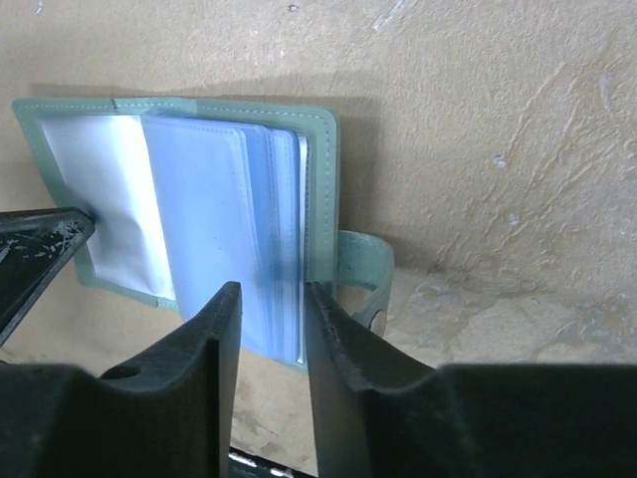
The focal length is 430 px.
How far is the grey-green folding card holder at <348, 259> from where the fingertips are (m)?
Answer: 0.029 meters.
